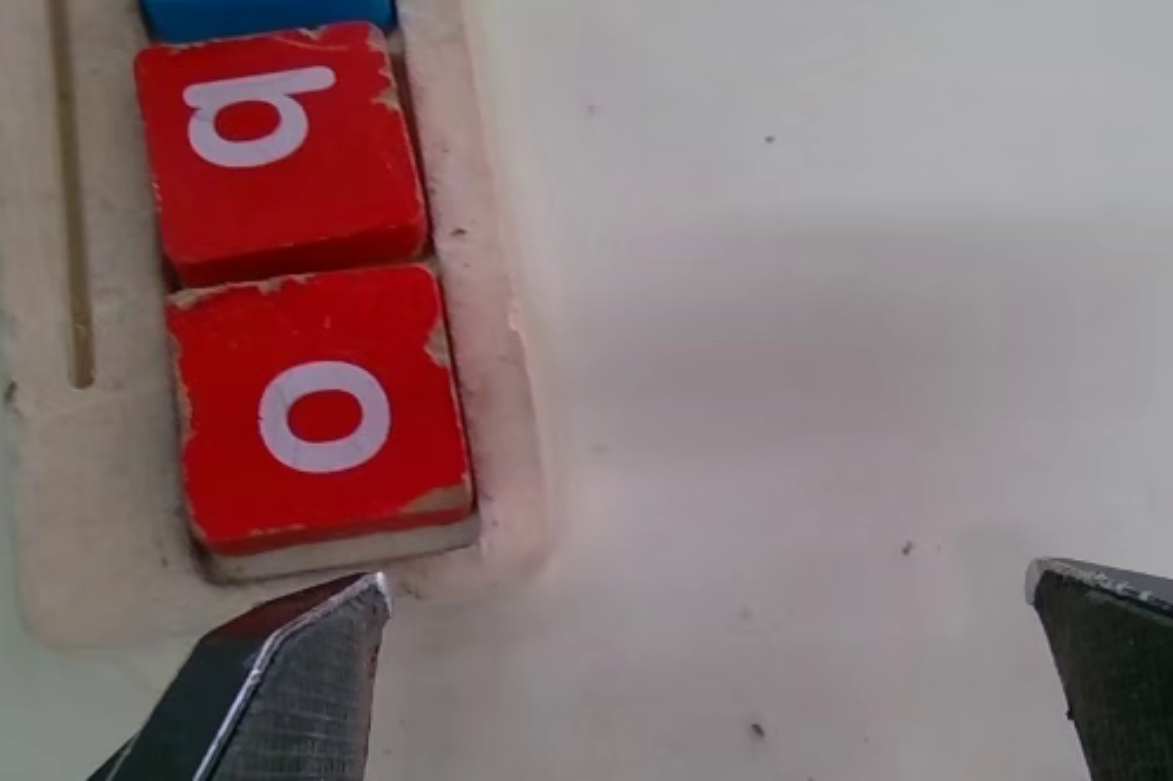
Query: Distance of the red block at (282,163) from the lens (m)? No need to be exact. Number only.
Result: 0.11
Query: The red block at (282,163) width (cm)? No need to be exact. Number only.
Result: 3
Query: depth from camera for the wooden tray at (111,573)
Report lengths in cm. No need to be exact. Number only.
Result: 10
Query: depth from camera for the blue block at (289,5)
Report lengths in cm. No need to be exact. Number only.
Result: 12
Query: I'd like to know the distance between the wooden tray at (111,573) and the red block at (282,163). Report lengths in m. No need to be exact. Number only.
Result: 0.05
